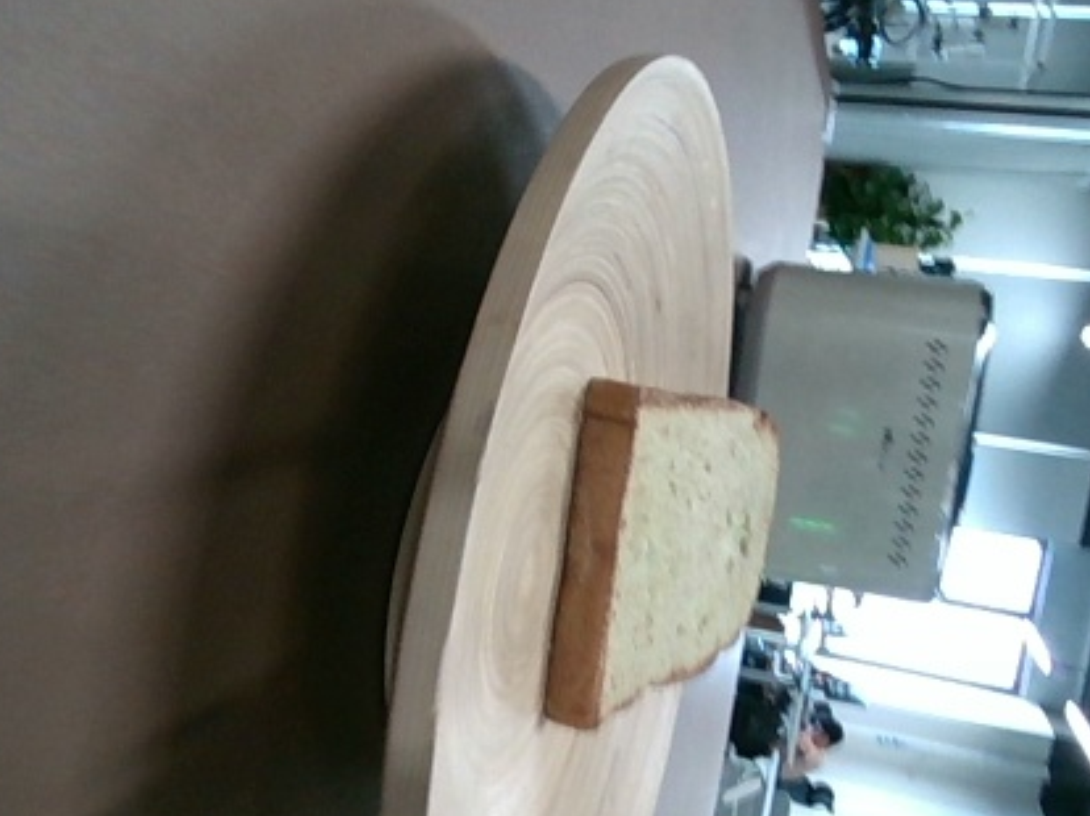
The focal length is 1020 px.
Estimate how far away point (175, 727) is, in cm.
16.7
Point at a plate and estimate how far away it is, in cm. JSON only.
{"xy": [527, 709], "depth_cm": 28.2}
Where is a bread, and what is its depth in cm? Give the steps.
Position in the image: (670, 551)
Edge pixels: (645, 688), (685, 396)
Size in the image = √((685 − 645)² + (688 − 396)²) = 295 px
Physical size ≈ 9.0 cm
Depth = focal length × physical size ÷ size in the image = 1020 × 9.0 ÷ 295 = 31.1 cm
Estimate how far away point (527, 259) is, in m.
0.174
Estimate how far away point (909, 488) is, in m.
0.754
